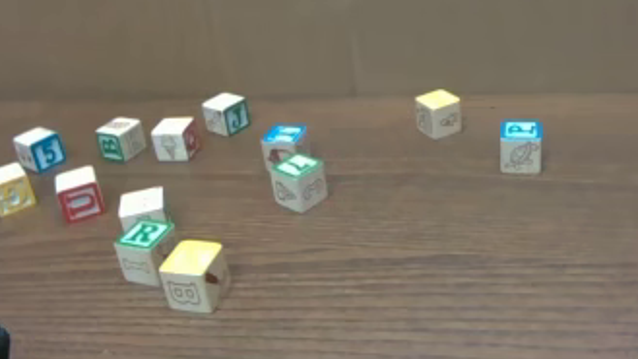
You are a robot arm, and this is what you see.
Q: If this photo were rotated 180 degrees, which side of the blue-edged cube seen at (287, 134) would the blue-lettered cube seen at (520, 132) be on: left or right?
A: left
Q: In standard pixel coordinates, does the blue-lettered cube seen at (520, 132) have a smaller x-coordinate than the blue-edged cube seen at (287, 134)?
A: no
